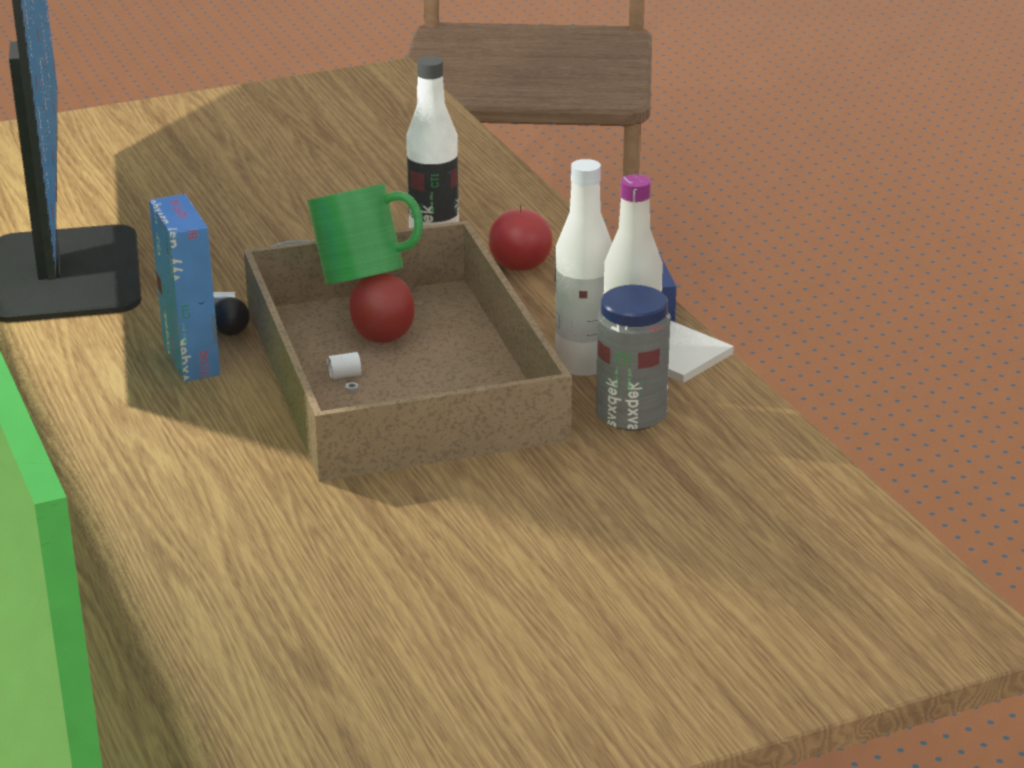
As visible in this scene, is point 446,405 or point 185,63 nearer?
point 446,405

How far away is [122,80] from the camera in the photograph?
4836 millimetres

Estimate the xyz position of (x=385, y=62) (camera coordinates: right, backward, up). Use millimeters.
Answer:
(-185, -3001, 470)

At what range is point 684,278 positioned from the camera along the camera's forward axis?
3.929 meters

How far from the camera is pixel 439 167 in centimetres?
239.9

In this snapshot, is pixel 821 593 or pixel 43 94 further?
pixel 43 94

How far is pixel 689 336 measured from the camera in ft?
7.374

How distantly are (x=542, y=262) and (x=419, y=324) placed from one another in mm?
192

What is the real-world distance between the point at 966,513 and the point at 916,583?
140.3 cm

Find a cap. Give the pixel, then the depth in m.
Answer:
(344, 365), 2.169 m

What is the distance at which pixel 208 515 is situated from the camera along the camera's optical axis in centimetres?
196.1

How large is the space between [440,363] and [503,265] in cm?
22.8

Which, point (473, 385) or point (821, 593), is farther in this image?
point (473, 385)

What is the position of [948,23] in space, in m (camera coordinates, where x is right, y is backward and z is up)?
(1.095, -5.150, 0.904)

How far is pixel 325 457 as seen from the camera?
6.563ft

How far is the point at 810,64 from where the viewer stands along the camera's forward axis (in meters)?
4.908

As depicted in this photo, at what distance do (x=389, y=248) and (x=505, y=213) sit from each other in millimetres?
214

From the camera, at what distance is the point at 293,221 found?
2.530m
